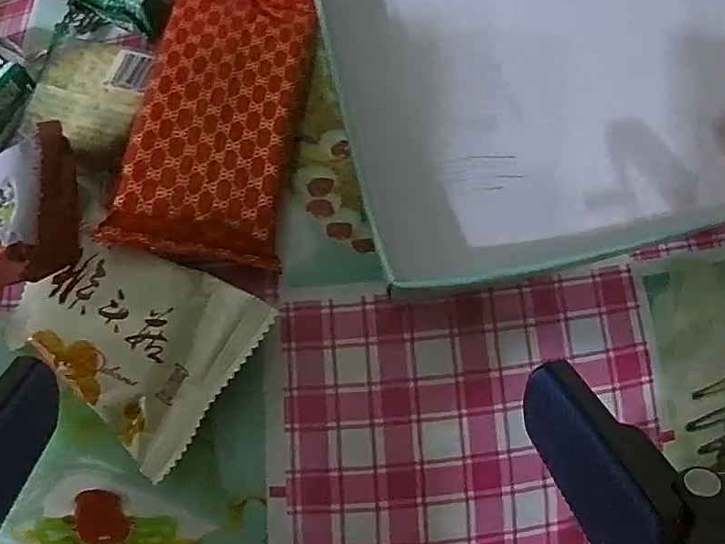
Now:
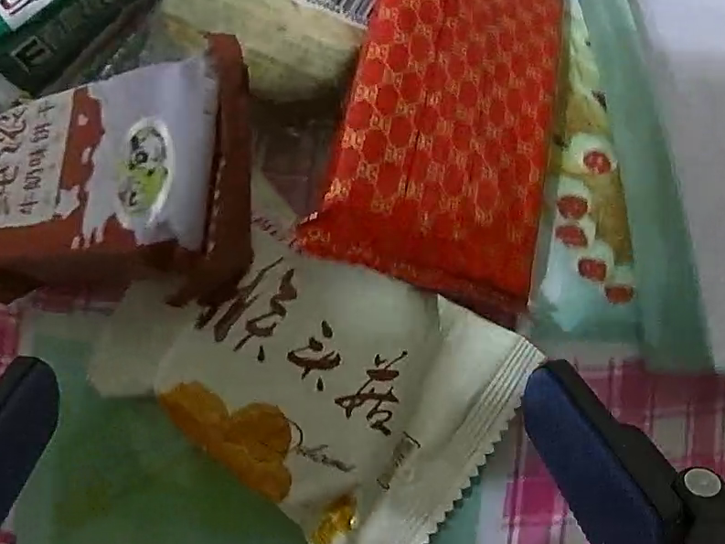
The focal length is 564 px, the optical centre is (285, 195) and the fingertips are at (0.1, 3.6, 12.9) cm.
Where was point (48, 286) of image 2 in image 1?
out of view
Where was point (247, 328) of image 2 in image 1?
[76, 295]
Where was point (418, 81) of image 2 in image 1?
[171, 123]
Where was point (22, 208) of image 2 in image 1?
out of view
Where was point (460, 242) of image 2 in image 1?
[204, 223]
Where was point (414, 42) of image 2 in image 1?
[170, 98]
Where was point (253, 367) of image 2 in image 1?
[78, 318]
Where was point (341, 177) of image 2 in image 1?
[119, 194]
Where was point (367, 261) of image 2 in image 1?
[142, 244]
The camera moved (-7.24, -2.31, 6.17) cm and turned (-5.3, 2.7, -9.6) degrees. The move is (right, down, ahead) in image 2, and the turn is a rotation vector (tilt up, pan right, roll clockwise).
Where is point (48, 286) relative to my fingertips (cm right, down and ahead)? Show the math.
In image 1: out of view, so can't triangulate
Estimated depth ≈ 13.2 cm
Right of the camera ≈ -6.0 cm
Down from the camera ≈ 2.3 cm
From the fingertips = (right, down, depth) − fingertips = (-6.0, 2.3, 13.2) − (0.1, 3.6, 12.9) = (-6.1, -1.3, 0.3) cm
Is that point where the fingertips would close? no
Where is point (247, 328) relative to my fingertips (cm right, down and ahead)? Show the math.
In image 1: (76, 295)
Lens distortion: too large to triangulate
Estimated depth ≈ 11.2 cm
Right of the camera = (x − centre x) × depth / focal length = (247 − 285) × 11.2 / 564 = -0.8 cm
Down from the camera = (y − centre y) × depth / focal length = (328 − 195) × 11.2 / 564 = 2.6 cm
From the fingertips = (right, down, depth) − fingertips = (-0.8, 2.6, 11.2) − (0.1, 3.6, 12.9) = (-0.9, -1.0, -1.7) cm
Is that point where the fingertips would close? maybe
